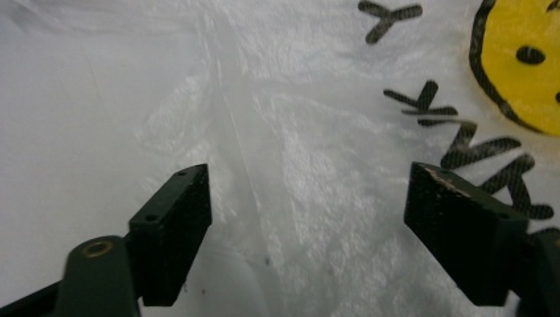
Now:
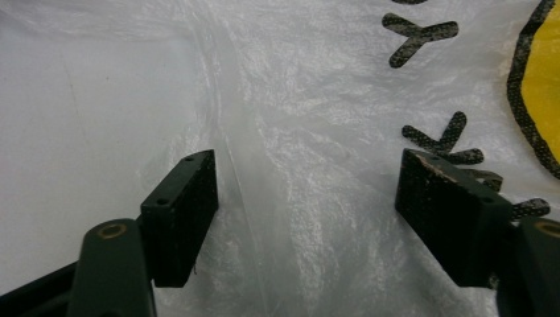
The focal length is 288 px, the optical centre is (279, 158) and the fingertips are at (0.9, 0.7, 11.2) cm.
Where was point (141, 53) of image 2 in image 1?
[154, 42]
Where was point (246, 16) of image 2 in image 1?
[243, 4]
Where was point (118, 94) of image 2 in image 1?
[134, 77]
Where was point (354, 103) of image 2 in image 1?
[338, 76]
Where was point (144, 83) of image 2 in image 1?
[158, 67]
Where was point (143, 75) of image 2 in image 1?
[156, 60]
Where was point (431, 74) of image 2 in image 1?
[402, 49]
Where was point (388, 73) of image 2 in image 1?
[366, 49]
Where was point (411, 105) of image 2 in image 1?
[388, 75]
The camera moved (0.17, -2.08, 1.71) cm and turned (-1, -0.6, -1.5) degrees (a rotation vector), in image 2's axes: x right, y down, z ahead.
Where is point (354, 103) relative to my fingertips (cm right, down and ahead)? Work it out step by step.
In image 1: (338, 76)
Lens distortion: small
Without the rotation = (338, 76) rotated by (1, 0.6, 1.5) degrees = (344, 72)
Parallax in y = 72 − 103 = -31 px
Pixels from centre = 72 − 158 = -86 px
Depth = (focal length × move down − pixels from centre × move ahead) / parallax = (288 × (-2.08) − (-86) × 1.71) / (-31) = (-599.04 − (-147.06)) / (-31) = -451.98 / (-31) = 14.6 cm
Right of the camera = (x − centre x) × depth / focal length = (354 − 279) × 14.6 / 288 = 3.8 cm
Down from the camera = (y − centre y) × depth / focal length = (103 − 158) × 14.6 / 288 = -2.8 cm
Offset = (right, down, depth) − fingertips = (3.8, -2.8, 14.6) − (0.9, 0.7, 11.2) = (2.9, -3.5, 3.4) cm
If I closed now, would that point be between the fingertips? no
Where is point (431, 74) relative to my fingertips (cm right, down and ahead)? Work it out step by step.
In image 1: (402, 49)
Lens distortion: small
Without the rotation = (402, 49) rotated by (1, 0.6, 1.5) degrees = (409, 46)
Parallax in y = 46 − 74 = -28 px
Pixels from centre = 46 − 158 = -112 px
Depth = (focal length × move down − pixels from centre × move ahead) / parallax = (288 × (-2.08) − (-112) × 1.71) / (-28) = (-599.04 − (-191.52)) / (-28) = -407.52 / (-28) = 14.6 cm
Right of the camera = (x − centre x) × depth / focal length = (431 − 279) × 14.6 / 288 = 7.7 cm
Down from the camera = (y − centre y) × depth / focal length = (74 − 158) × 14.6 / 288 = -4.3 cm
Offset = (right, down, depth) − fingertips = (7.7, -4.3, 14.6) − (0.9, 0.7, 11.2) = (6.8, -5.0, 3.4) cm
If I closed now, would that point be between the fingertips? no
